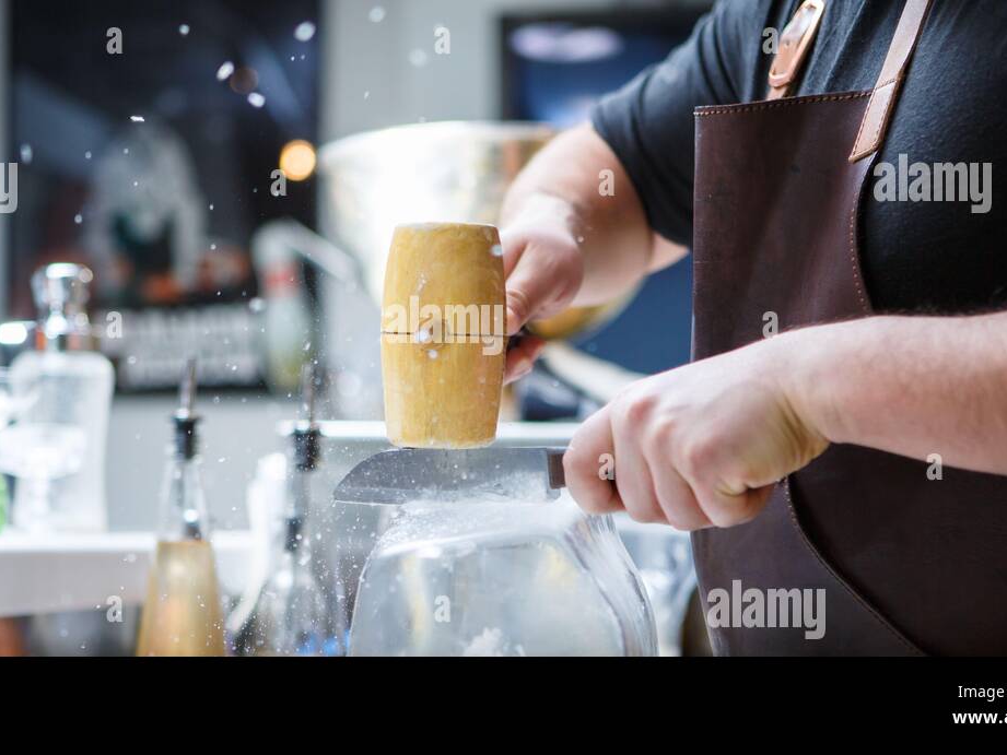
Please compute the straight-line distance between the liquor bottle at x=184, y=552 and the knife at x=454, y=475. Say it as you would aloud. thirty-three centimetres
camera to pixel x=870, y=632 distance pls
Say it as you would aloud. ninety-seven centimetres
Distance to the liquor bottle at x=184, y=552 exceeds distance to pixel x=822, y=141 by how much? Say it as you would aloud. twenty-seven centimetres
I'm trying to figure out if pixel x=719, y=257 or pixel x=751, y=396 is closer to the camera. Which? pixel x=751, y=396
is the knife at x=454, y=475 further away than 150 centimetres from cam
Answer yes or no. no
